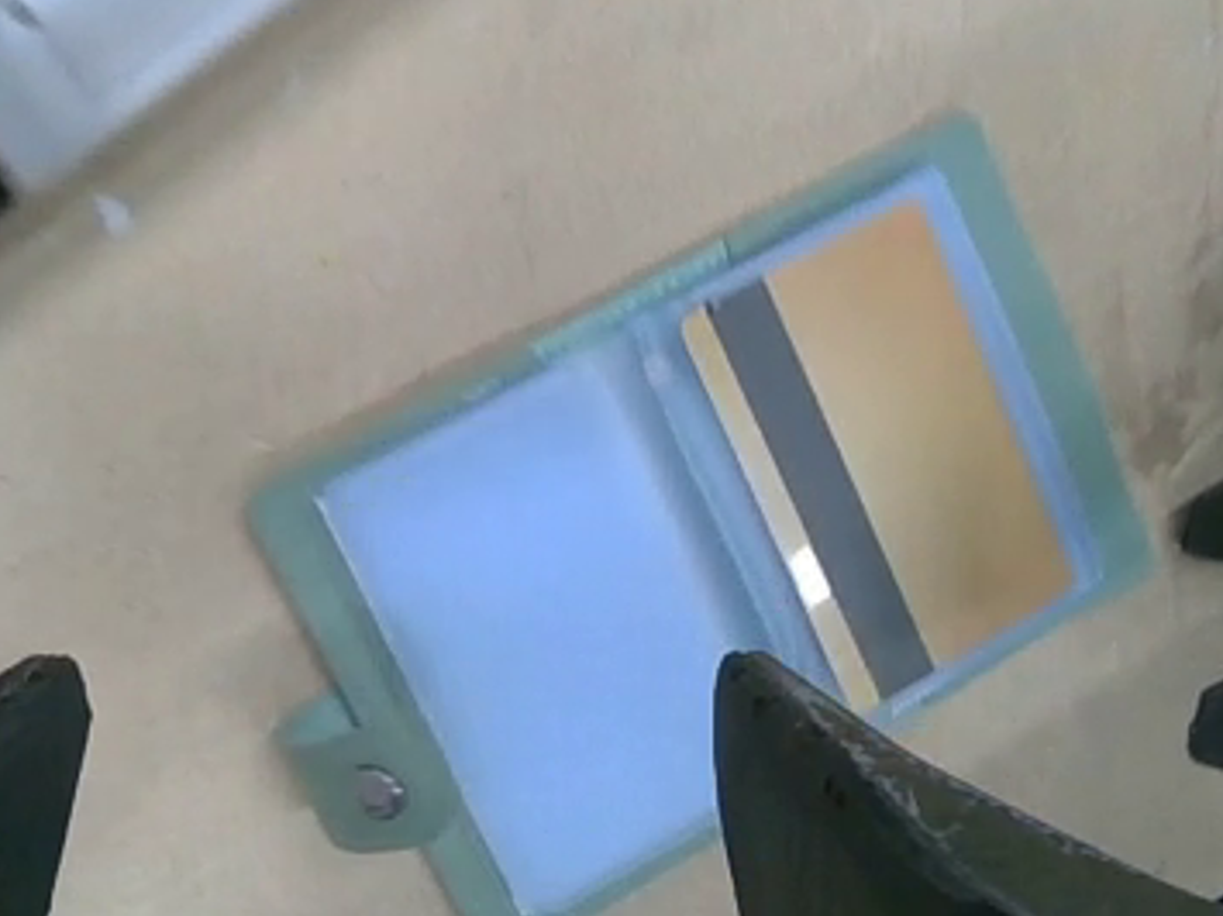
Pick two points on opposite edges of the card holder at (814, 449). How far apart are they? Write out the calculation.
Physical size ≈ 17.7 cm
Edge pixels: (300, 771), (1071, 352)
Apparent size = √((1071 - 300)² + (771 - 352)²) = 877 px
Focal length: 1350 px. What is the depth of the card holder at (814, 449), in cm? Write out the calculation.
Depth = focal length × physical size / apparent size = 1350 × 17.7 / 877 = 27.2 cm
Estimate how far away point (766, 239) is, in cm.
25.7
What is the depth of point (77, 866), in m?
0.237
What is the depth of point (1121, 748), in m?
0.289
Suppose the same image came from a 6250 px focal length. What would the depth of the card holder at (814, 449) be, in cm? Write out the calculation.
Depth = focal length × physical size / apparent size = 6250 × 17.7 / 877 = 126.1 cm
